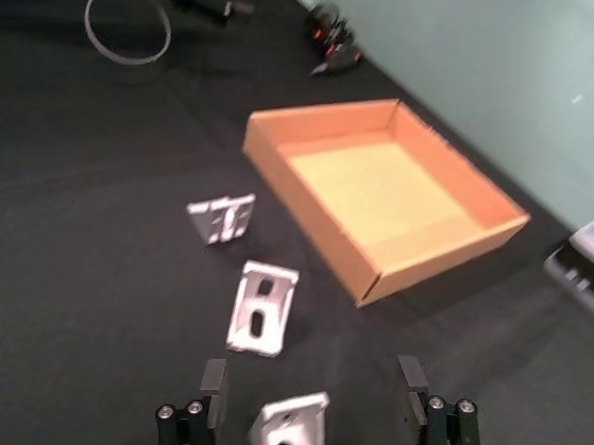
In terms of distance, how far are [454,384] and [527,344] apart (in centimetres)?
9.2

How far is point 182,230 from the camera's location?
12.61 inches

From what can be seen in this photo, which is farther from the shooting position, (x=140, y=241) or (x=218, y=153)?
(x=218, y=153)

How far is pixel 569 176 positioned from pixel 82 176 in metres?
0.75

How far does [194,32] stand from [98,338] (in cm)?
45.7

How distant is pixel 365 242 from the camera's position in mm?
368

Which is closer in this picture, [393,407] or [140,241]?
[393,407]

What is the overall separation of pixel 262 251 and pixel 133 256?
0.10 meters

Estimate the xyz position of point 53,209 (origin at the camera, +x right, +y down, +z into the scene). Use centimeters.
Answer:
(-17.9, -0.9, 29.9)

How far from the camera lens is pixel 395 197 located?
43.0 centimetres

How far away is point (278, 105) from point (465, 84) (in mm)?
520

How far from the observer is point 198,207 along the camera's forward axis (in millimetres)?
330

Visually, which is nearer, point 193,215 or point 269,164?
point 193,215

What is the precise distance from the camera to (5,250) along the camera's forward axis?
0.872 feet

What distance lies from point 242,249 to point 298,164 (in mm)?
131

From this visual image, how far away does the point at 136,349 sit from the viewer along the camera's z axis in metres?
0.25

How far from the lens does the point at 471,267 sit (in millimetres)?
391

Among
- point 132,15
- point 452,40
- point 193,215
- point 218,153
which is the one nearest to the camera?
point 193,215

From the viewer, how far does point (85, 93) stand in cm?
40.4

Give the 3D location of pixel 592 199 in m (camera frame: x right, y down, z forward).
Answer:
(0.488, -0.039, 0.707)

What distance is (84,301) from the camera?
0.26 metres

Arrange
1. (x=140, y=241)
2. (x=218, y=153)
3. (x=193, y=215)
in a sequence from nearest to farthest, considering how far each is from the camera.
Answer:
1. (x=140, y=241)
2. (x=193, y=215)
3. (x=218, y=153)

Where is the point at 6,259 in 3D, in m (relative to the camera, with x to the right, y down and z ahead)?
(-0.188, 0.024, 0.261)
